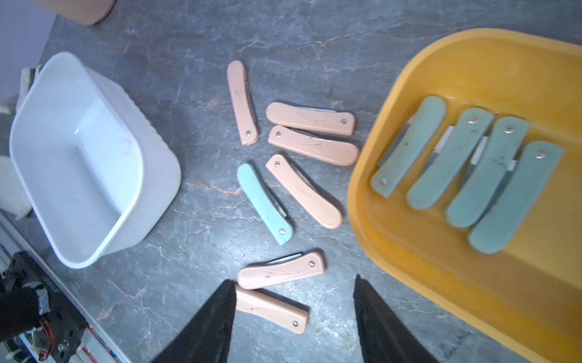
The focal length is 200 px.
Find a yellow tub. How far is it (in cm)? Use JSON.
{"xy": [514, 291], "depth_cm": 16.6}
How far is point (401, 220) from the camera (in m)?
0.193
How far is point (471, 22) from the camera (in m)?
0.188
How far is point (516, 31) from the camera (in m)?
0.179
